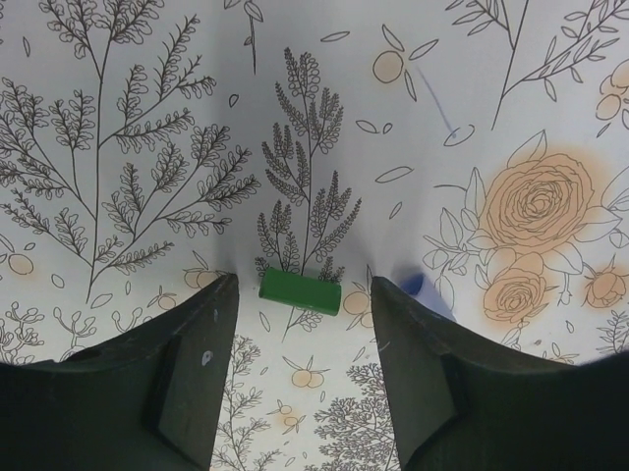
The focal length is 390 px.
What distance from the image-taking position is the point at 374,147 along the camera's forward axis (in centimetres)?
12.9

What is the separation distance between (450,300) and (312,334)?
0.196ft

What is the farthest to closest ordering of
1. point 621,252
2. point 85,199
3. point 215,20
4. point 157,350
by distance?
point 621,252 → point 85,199 → point 215,20 → point 157,350

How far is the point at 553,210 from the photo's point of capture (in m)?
0.143

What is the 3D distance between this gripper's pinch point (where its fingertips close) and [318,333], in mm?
28

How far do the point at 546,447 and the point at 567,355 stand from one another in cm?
16.4

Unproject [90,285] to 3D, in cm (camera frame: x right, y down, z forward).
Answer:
(-8.4, 1.8, 14.9)

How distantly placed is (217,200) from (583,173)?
131mm

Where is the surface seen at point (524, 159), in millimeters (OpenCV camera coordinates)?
(76, -28, 133)

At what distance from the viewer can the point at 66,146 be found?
0.408 feet

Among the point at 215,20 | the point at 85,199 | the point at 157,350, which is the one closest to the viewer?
the point at 157,350

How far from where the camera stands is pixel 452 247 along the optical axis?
14.8 cm

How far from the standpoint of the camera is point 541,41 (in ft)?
0.382

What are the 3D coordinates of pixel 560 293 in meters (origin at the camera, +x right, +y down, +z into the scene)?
(0.107, 0.023, 0.161)

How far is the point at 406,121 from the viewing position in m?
0.125

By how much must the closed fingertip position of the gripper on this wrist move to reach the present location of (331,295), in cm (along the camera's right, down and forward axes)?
(1.1, 0.4, -0.2)

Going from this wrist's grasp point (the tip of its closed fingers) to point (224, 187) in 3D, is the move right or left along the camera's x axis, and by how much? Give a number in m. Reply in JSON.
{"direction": "left", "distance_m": 0.027}

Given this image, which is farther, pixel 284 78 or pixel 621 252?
pixel 621 252

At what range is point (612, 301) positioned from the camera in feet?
0.539

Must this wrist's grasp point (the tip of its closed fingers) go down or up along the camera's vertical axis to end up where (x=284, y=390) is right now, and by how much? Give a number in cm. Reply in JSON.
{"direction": "down", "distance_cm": 5.3}

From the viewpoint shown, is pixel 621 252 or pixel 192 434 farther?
pixel 621 252

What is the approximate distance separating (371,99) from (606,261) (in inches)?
4.70

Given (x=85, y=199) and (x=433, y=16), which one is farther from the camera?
(x=85, y=199)

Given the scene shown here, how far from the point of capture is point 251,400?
0.182 meters

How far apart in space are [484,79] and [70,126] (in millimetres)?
132

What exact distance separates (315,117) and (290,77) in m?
0.015

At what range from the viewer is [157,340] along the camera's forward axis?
0.083 metres
